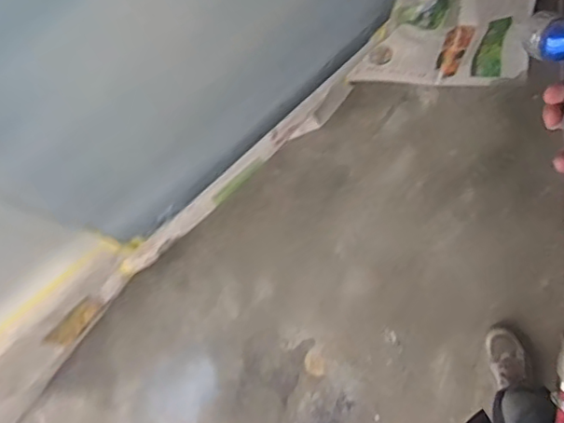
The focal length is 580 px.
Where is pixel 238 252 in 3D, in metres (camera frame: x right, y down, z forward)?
(-0.111, 0.104, 1.657)

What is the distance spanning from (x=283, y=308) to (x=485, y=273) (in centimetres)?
53.3

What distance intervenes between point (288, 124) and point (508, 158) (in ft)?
2.167

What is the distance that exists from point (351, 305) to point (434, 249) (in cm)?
25.8

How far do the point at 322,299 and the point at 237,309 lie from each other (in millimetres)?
225

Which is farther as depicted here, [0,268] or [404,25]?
[404,25]

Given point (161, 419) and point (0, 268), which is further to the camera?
point (161, 419)

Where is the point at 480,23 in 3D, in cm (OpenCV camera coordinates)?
(54.2, -51.1, 147.4)

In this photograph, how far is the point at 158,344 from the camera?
162.0cm

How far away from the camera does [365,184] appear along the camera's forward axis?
1589mm

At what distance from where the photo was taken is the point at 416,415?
1.432 meters

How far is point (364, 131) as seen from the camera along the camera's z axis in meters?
1.632

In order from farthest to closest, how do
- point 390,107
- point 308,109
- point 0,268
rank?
point 390,107 > point 308,109 > point 0,268

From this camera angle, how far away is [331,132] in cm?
164.4

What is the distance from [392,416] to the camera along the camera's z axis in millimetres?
1449

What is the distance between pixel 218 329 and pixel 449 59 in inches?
37.83

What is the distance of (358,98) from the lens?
1662mm

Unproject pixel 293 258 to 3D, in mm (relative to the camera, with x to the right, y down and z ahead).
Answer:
(38, 122, 1618)

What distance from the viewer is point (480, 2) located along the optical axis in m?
1.414

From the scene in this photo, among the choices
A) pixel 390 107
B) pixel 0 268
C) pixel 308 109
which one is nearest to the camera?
pixel 0 268

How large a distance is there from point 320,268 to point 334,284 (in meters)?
0.058

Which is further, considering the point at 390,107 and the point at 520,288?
the point at 390,107

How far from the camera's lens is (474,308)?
1474 mm
